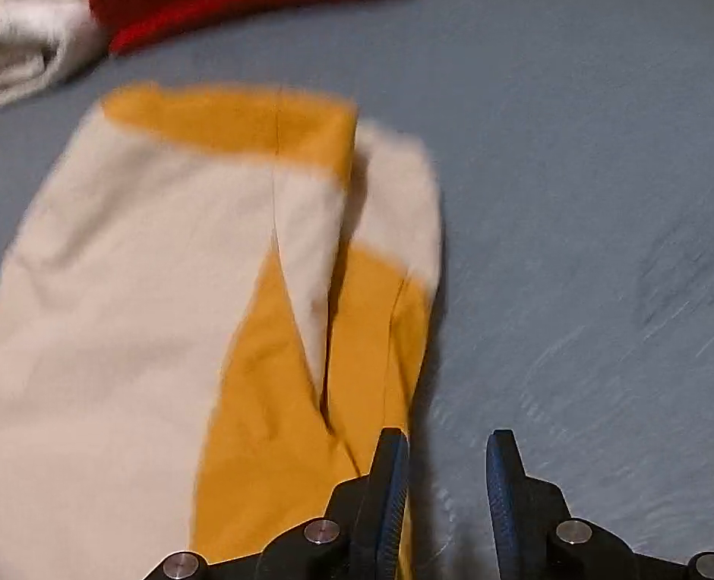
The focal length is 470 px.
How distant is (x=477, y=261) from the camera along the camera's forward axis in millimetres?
297

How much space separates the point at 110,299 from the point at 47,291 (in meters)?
0.06

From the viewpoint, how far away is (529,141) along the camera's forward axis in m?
0.37

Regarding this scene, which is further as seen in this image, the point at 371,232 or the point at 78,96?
the point at 78,96

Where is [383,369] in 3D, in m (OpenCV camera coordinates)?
(0.011, 0.034, 0.204)

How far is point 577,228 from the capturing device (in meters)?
0.30

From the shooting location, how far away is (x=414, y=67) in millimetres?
487

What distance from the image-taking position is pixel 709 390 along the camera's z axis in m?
0.21

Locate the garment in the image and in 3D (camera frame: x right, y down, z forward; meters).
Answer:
[198,351], at (-0.074, 0.027, 0.210)

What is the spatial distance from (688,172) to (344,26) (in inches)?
19.46

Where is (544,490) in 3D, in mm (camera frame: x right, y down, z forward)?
(39, 43, 88)

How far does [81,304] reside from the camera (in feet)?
0.79

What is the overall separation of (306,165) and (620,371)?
0.21 m

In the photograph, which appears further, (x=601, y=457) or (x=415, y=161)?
(x=415, y=161)

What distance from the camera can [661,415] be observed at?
212 mm

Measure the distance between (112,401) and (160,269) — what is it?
0.08 m

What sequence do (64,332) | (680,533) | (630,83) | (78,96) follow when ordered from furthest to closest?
(78,96) → (630,83) → (64,332) → (680,533)

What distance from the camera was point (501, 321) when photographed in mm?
267
